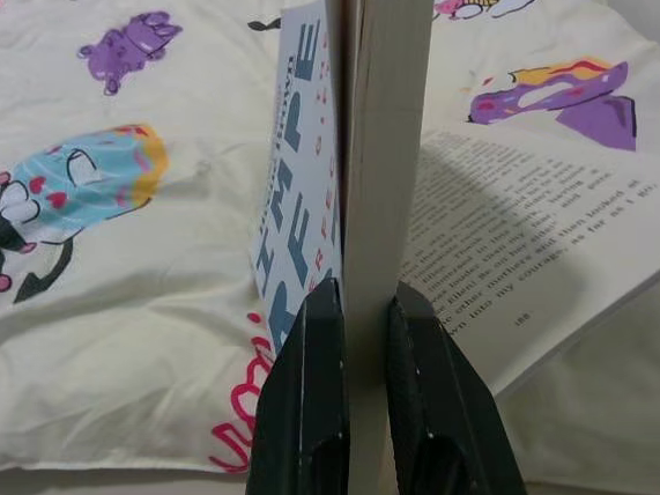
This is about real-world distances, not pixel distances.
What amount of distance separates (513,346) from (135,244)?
0.746ft

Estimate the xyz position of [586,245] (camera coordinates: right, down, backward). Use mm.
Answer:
(74, 0, -138)

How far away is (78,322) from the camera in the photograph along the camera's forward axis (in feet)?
0.85

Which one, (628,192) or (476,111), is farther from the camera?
(476,111)

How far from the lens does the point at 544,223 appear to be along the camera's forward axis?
0.15 meters

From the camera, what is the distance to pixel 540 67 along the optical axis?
0.31m

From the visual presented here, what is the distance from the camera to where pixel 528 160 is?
0.19 m

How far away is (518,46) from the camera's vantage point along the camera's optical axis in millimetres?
341

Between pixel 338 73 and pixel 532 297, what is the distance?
0.261 ft

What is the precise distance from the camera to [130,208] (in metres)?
0.30

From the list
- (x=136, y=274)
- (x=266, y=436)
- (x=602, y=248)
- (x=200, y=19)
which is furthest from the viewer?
(x=200, y=19)

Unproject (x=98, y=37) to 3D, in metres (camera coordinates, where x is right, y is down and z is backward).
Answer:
(-0.248, -0.224, -0.495)

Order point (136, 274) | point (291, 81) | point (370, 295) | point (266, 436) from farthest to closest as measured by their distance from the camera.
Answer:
1. point (136, 274)
2. point (291, 81)
3. point (370, 295)
4. point (266, 436)

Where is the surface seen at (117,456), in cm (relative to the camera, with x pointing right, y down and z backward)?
(-10.2, 10.0, -22.8)

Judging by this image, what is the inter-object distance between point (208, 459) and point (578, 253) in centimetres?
18.3

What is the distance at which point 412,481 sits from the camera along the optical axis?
73 millimetres

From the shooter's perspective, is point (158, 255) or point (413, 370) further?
point (158, 255)

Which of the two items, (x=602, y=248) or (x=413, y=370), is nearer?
(x=413, y=370)

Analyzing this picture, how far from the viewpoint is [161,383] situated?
227mm

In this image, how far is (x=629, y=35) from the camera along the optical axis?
12.73 inches

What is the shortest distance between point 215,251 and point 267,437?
209 mm

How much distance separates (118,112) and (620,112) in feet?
1.22

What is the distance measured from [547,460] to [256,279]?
0.510 ft
